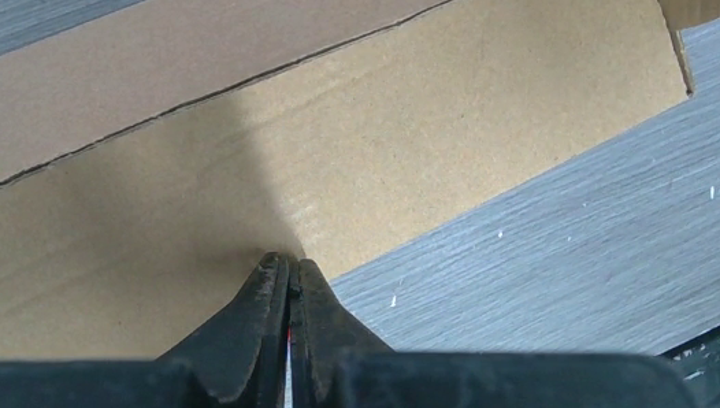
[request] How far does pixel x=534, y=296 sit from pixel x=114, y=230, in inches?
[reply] 12.4 inches
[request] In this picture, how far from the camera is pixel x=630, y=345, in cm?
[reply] 42.6 centimetres
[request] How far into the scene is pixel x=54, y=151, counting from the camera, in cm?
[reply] 8.3 centimetres
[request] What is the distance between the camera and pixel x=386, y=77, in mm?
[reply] 150 millimetres
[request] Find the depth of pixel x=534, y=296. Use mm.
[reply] 395 millimetres
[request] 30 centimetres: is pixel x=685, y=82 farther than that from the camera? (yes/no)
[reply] No
